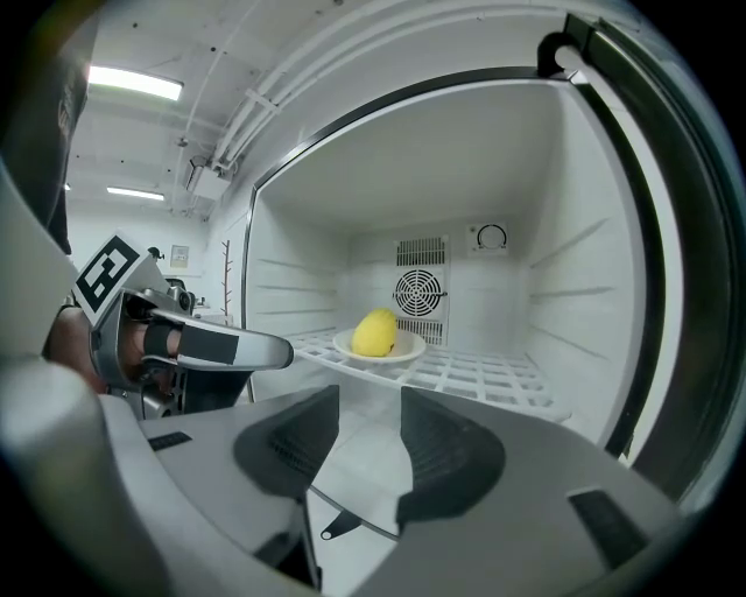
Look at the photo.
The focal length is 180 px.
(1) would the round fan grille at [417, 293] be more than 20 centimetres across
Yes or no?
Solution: no
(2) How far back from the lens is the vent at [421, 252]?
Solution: 30.6 centimetres
